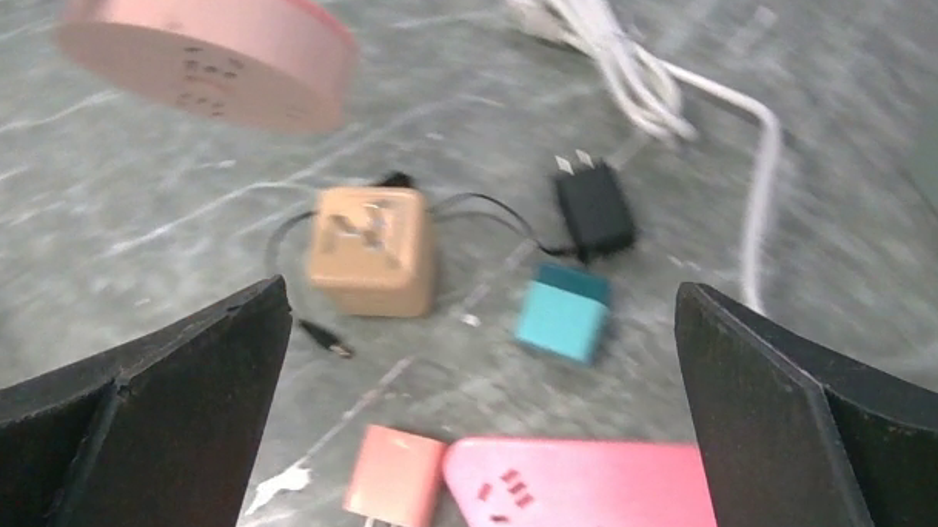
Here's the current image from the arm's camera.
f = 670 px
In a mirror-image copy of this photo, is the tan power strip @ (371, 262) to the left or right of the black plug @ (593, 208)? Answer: right
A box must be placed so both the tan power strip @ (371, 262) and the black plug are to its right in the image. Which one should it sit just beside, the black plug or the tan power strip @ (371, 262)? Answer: the tan power strip
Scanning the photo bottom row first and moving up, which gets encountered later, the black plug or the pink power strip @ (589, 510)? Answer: the black plug
